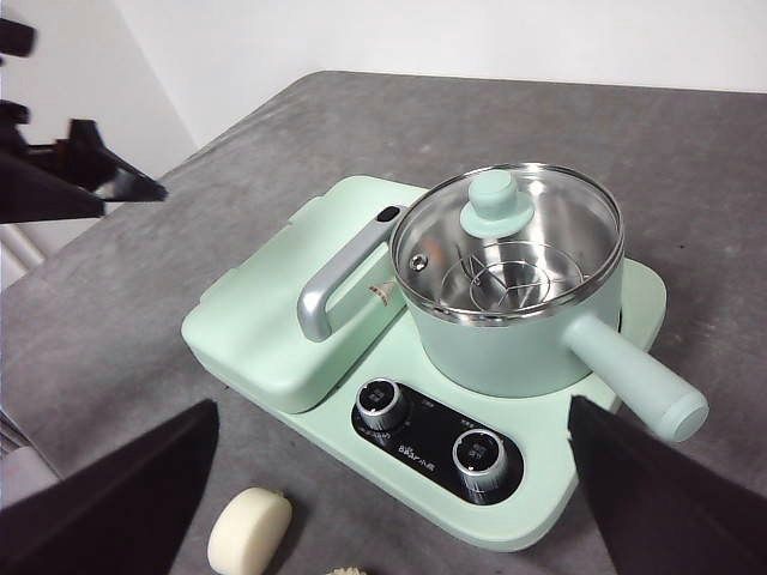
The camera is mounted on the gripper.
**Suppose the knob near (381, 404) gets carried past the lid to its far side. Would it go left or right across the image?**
right

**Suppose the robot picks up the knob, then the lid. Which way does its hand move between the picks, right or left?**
right

